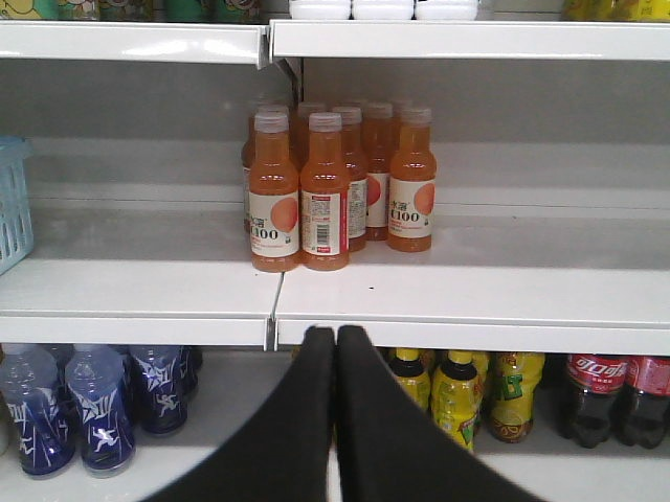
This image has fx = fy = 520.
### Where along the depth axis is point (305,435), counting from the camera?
2.9 inches.

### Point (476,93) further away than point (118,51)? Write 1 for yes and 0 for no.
1

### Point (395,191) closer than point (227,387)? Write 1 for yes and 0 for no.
1

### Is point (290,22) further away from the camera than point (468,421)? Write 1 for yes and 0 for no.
0

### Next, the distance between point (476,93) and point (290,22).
17.8 inches.

